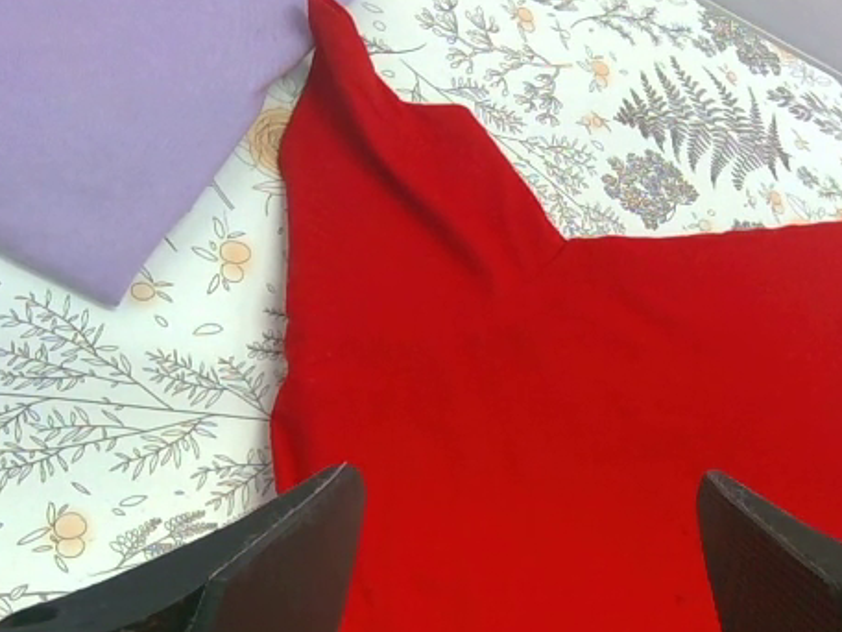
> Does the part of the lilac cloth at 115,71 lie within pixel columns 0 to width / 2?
yes
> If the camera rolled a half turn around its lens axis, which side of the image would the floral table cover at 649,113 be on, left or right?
left
